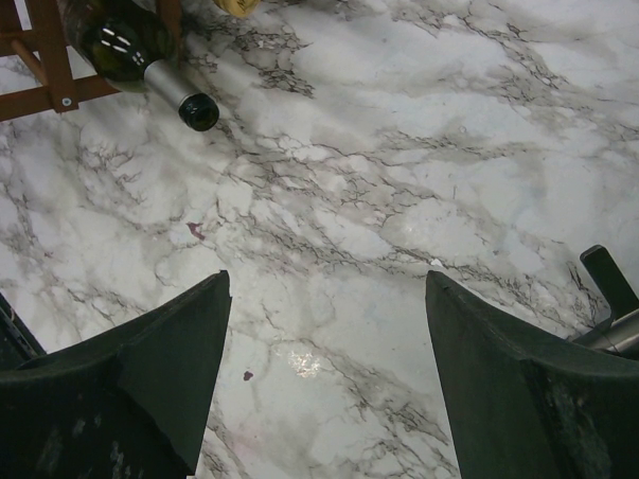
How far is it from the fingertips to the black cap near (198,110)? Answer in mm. 227 mm
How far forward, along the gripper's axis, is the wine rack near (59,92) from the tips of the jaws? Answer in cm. 24.9 cm
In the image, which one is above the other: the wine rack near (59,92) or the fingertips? the wine rack near (59,92)
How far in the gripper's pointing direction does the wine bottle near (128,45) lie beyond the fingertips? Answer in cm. 25.7 cm
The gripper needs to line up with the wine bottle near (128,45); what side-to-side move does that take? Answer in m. 0.171 m to the left
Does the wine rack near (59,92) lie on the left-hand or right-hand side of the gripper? left
